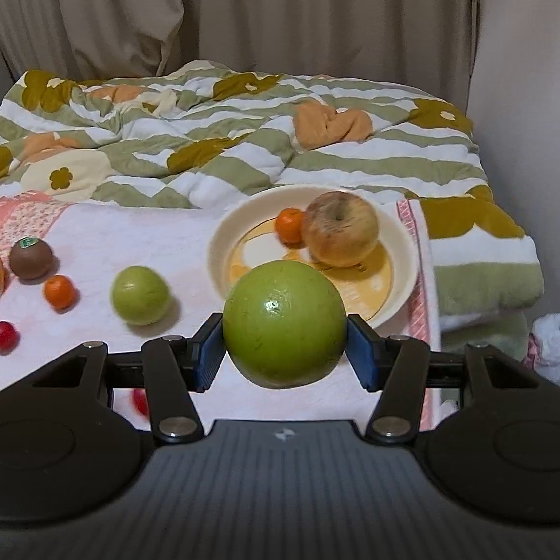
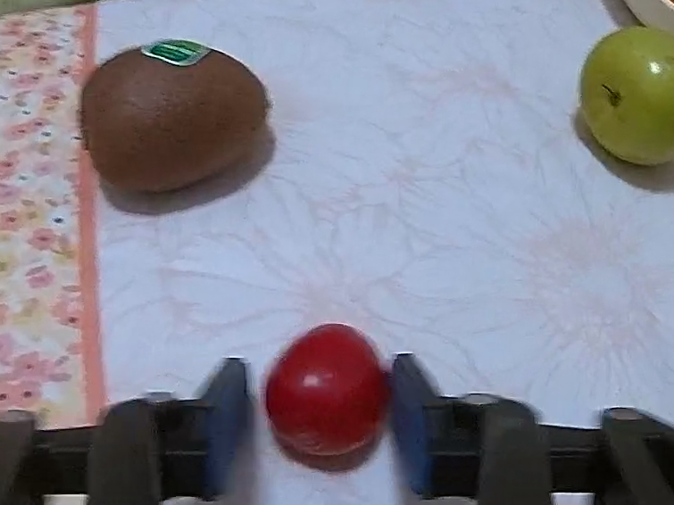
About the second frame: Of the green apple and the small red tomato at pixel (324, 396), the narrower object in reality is the small red tomato.
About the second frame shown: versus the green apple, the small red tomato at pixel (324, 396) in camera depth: closer
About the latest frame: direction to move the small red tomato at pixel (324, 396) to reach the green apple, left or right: right
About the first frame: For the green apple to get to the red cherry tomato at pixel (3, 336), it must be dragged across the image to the left.
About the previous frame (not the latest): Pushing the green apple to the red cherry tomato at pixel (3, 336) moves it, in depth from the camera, farther
